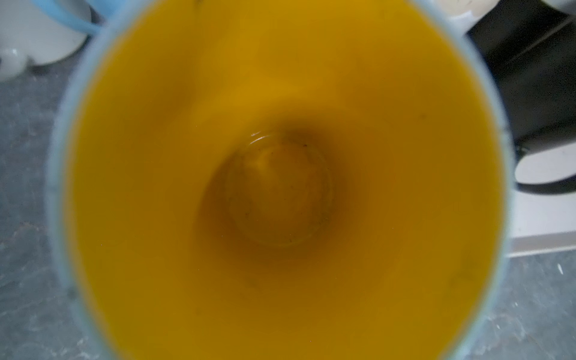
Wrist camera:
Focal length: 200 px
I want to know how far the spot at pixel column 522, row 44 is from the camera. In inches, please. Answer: Roughly 6.9in.
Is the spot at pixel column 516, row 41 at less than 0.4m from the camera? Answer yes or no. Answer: Yes.
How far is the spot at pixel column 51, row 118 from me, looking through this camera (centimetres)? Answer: Roughly 16.7cm.
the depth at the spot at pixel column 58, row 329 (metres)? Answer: Roughly 0.142m.
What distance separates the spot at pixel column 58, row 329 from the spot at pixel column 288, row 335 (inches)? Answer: Roughly 7.4in.
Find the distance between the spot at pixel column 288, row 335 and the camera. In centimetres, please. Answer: Roughly 6.1cm.
